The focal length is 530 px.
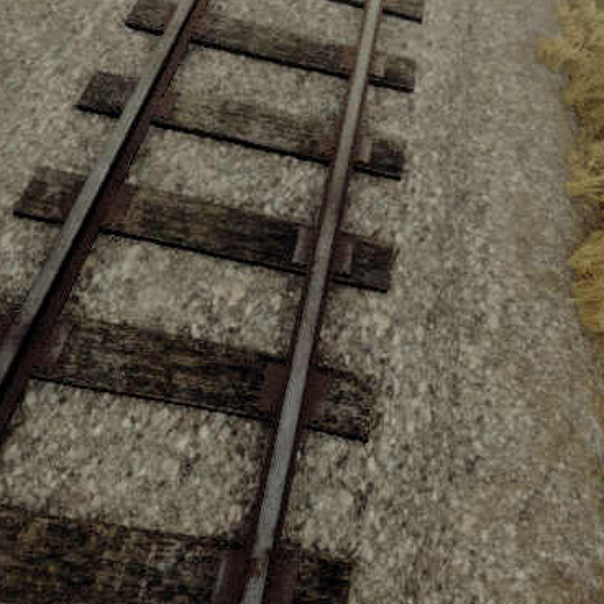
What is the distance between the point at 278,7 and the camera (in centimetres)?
472

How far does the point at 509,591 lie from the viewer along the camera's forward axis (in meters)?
2.99

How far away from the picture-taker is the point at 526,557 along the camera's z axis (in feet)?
10.1

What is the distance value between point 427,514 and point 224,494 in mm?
1150

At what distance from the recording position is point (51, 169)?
3.70m

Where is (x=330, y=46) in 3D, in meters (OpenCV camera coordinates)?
(0.26, -2.27, 4.47)

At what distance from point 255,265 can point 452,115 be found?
231 cm

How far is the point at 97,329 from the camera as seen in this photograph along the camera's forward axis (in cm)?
325

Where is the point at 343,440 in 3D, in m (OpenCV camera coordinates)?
(0.26, 0.79, 3.12)

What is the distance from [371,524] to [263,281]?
1597 mm

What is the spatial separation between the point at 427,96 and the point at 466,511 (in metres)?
3.29

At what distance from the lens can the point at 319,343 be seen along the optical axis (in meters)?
3.36

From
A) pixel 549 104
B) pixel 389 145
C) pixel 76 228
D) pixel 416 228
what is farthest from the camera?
pixel 549 104

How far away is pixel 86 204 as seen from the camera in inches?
134

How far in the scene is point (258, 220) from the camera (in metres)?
3.65

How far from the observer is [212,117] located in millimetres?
4013

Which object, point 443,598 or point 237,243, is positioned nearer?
point 443,598

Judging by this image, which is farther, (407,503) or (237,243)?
(237,243)

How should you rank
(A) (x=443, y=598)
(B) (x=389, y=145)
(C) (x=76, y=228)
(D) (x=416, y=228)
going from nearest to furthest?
(A) (x=443, y=598)
(C) (x=76, y=228)
(D) (x=416, y=228)
(B) (x=389, y=145)

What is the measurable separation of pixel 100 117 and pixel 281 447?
2805 millimetres

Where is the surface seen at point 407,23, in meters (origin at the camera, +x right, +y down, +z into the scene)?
(1.03, -2.69, 4.79)

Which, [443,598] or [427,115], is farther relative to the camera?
[427,115]

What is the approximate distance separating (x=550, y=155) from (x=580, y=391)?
2152 millimetres
